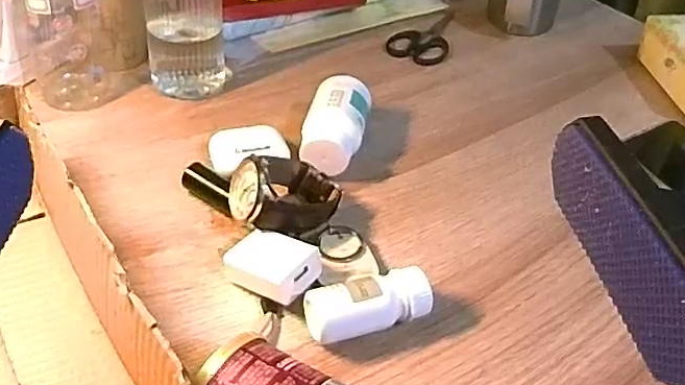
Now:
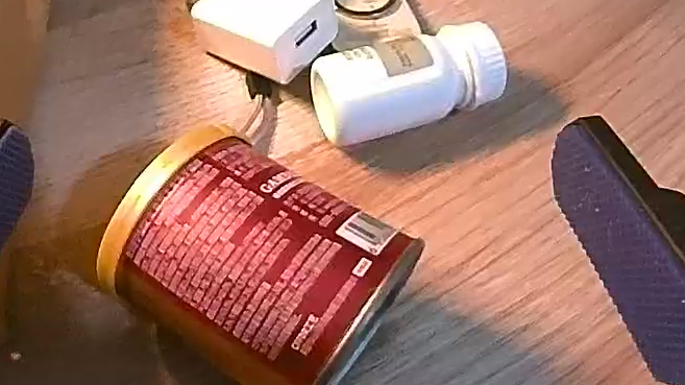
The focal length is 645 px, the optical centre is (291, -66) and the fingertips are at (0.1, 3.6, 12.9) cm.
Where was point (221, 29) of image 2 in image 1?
[244, 271]
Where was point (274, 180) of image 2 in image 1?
[283, 361]
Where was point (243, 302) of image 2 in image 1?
out of view
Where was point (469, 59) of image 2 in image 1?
[407, 292]
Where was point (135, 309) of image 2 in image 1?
out of view
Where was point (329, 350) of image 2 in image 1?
out of view
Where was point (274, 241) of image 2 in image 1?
out of view
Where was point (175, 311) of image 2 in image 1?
out of view
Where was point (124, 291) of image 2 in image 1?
out of view
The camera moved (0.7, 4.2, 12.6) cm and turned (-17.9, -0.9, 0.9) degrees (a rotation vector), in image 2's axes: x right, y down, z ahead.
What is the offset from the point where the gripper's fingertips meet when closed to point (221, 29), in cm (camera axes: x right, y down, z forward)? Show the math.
In image 1: (244, 271)
Lens distortion: too large to triangulate
Estimated depth ≈ 22.6 cm
Right of the camera = (x − centre x) × depth ÷ focal length = (221 − 291) × 22.6 ÷ 645 = -2.5 cm
Down from the camera = (y − centre y) × depth ÷ focal length = (29 − (-66)) × 22.6 ÷ 645 = 3.3 cm
Offset = (right, down, depth) − fingertips = (-2.5, 3.3, 22.6) − (0.1, 3.6, 12.9) = (-2.6, -0.3, 9.7) cm
Would closing now pinch that exact spot? no
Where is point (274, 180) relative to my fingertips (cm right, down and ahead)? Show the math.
In image 1: (283, 361)
Lens distortion: too large to triangulate
Estimated depth ≈ 14.3 cm
Right of the camera ≈ -0.4 cm
Down from the camera ≈ 5.8 cm
Offset = (right, down, depth) − fingertips = (-0.4, 5.8, 14.3) − (0.1, 3.6, 12.9) = (-0.5, 2.2, 1.4) cm
Would closing now pinch that exact spot? no
